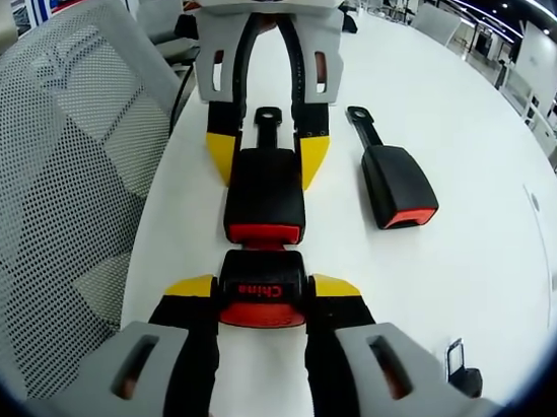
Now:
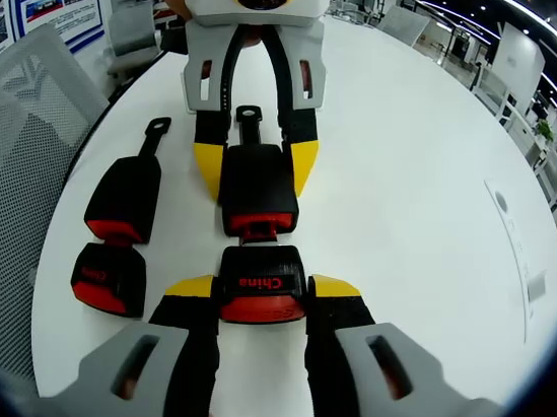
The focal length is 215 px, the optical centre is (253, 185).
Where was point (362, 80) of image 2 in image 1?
[424, 84]
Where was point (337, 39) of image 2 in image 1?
[386, 38]
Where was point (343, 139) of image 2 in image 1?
[430, 142]
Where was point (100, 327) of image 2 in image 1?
[252, 348]
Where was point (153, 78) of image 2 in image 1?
hidden
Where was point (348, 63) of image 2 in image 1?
[407, 65]
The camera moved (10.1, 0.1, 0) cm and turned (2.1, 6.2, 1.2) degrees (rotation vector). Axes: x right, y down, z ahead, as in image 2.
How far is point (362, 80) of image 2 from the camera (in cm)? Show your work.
Match in image 1: (424, 84)
Lens distortion: too large to triangulate
Depth: about 34.0 cm
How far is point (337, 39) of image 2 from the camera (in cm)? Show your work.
Match in image 1: (386, 38)
Lens distortion: too large to triangulate
Depth: about 54.9 cm
